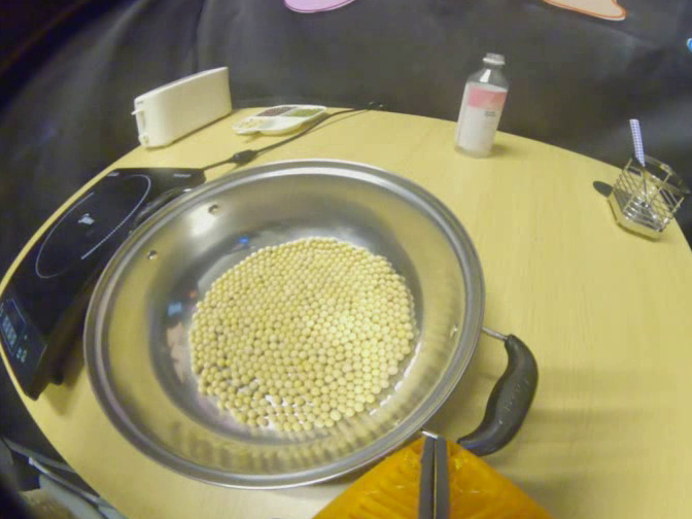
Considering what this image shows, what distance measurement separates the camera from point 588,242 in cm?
31.1

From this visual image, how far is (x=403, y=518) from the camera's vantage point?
0.066 meters

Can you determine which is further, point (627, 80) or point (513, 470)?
point (627, 80)

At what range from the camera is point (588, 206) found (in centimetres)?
37.4

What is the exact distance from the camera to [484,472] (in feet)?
0.285

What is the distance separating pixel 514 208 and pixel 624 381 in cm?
26.4

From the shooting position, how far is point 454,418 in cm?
18.0

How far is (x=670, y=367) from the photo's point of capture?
6.75 inches

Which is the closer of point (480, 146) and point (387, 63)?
point (480, 146)

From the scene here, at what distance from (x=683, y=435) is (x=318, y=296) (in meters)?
0.332

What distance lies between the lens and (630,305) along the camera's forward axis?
0.233m

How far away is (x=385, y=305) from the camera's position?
0.798 ft

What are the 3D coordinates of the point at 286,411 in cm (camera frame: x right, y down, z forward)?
(-4.3, 10.3, 18.6)

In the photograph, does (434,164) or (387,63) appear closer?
(434,164)

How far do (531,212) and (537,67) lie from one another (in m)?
0.417

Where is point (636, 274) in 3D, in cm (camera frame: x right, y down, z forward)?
(31.8, 0.6, 26.5)

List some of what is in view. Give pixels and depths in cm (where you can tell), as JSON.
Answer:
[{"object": "round wooden table", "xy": [611, 342], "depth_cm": 20.5}, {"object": "wire basket", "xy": [644, 196]}, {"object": "bottle", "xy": [482, 105], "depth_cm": 41.4}, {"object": "wide steel pot", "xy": [137, 361]}, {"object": "black induction cooktop", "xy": [65, 260]}, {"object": "white toaster", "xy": [183, 105]}]

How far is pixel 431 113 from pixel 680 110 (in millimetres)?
542
